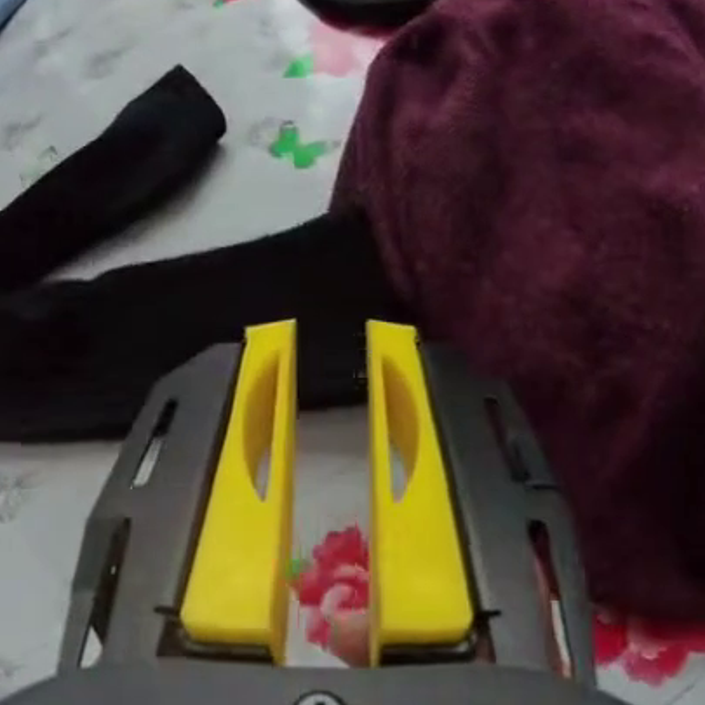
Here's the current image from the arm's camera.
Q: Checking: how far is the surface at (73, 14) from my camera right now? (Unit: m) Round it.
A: About 0.52 m.
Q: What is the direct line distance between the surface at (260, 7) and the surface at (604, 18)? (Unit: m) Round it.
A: About 0.35 m.
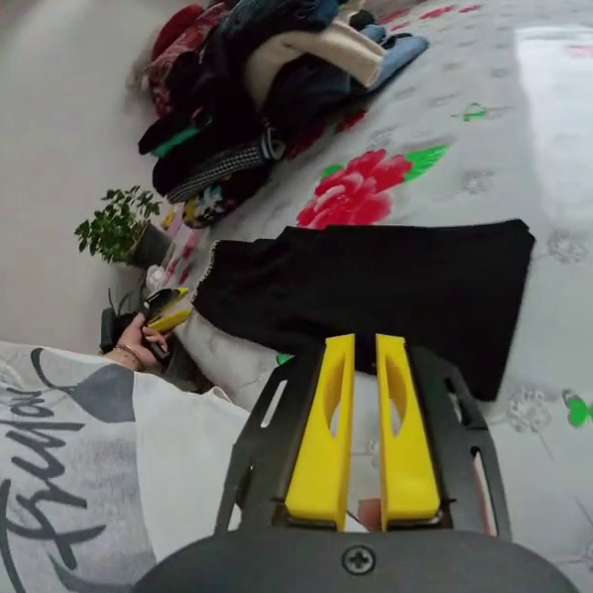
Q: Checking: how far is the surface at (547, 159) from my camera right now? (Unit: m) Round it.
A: About 0.22 m.
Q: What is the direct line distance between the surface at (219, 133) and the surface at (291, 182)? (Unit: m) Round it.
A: About 0.27 m.
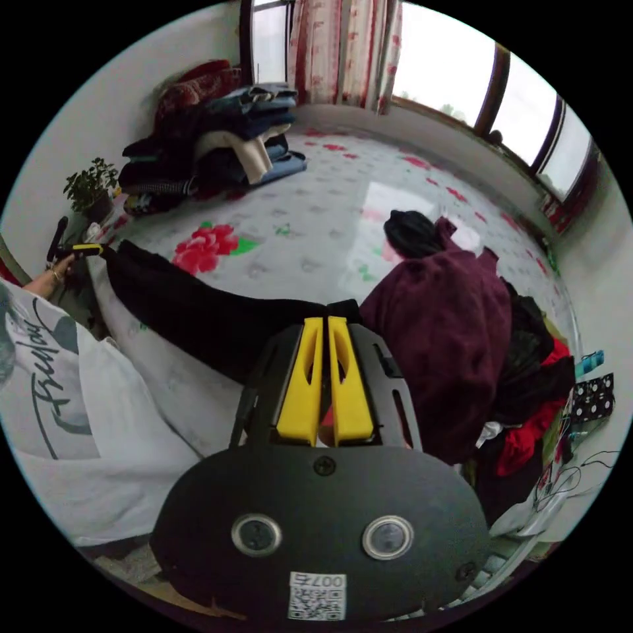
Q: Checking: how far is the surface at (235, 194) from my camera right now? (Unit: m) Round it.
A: About 0.61 m.
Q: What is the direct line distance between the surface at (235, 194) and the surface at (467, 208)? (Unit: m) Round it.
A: About 1.23 m.
